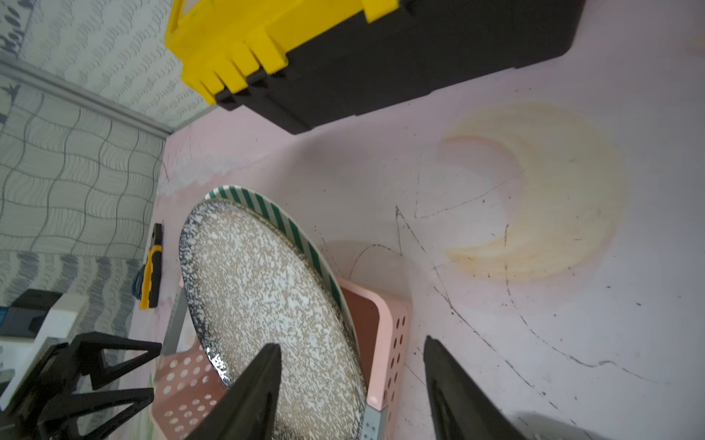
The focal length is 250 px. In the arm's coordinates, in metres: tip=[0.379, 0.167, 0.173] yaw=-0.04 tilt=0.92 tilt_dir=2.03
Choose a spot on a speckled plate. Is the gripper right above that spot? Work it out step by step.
Speckled plate: pixel (258, 295)
Going straight down, the gripper lands at: (443, 325)
Offset right in the picture ≈ -0.157 m
Offset up in the picture ≈ 0.022 m
Picture right, in the arm's axes = (cos(yaw), sin(yaw)) = (cos(-0.04), sin(-0.04)) = (0.999, -0.040)
Picture up, in the arm's axes = (-sin(yaw), cos(yaw)) = (0.040, 0.999)
Move = offset right × picture right + offset up × picture up = -0.157 × (0.999, -0.040) + 0.022 × (0.040, 0.999) = (-0.156, 0.028) m
New position = tip + move = (0.379, 0.167) + (-0.156, 0.028) = (0.223, 0.195) m
Distance to move = √((-0.156)² + 0.028²) = 0.158 m
Lined up (within 0.02 m)? 0.158 ≥ 0.02, so no
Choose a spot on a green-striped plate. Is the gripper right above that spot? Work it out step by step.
Green-striped plate: pixel (290, 228)
Going straight down, the gripper lands at: (443, 325)
Offset right in the picture ≈ -0.084 m
Offset up in the picture ≈ 0.069 m
Picture right, in the arm's axes = (cos(yaw), sin(yaw)) = (cos(-0.04), sin(-0.04)) = (0.999, -0.040)
Picture up, in the arm's axes = (-sin(yaw), cos(yaw)) = (0.040, 0.999)
Move = offset right × picture right + offset up × picture up = -0.084 × (0.999, -0.040) + 0.069 × (0.040, 0.999) = (-0.081, 0.072) m
New position = tip + move = (0.379, 0.167) + (-0.081, 0.072) = (0.298, 0.239) m
Distance to move = √((-0.081)² + 0.072²) = 0.108 m
Lined up (within 0.02 m)? 0.108 ≥ 0.02, so no
